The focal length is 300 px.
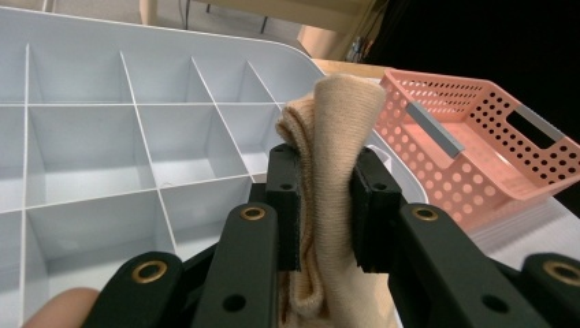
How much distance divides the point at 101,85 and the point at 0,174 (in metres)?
0.105

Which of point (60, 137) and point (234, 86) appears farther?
point (234, 86)

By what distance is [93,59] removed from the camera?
250 millimetres

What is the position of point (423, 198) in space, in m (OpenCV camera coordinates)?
(0.103, 0.027, 0.228)

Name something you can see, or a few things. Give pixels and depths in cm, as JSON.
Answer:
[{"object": "beige sock", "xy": [338, 205], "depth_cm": 8.1}]

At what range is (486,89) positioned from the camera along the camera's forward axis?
52.3 centimetres

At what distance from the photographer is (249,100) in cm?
32.8

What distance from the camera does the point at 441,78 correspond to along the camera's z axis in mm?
444

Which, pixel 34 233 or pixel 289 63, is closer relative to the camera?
pixel 34 233

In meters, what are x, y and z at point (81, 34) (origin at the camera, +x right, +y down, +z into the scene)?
(-0.166, -0.103, 0.235)

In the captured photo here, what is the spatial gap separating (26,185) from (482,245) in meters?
0.410

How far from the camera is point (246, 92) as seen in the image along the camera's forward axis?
33.2cm

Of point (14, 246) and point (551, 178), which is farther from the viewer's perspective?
point (551, 178)

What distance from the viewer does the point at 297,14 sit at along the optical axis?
167.1 cm

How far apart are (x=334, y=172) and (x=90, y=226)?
6.35 inches

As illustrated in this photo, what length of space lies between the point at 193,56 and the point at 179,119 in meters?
0.083

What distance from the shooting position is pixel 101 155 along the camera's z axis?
23.4 cm

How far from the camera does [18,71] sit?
0.760 ft
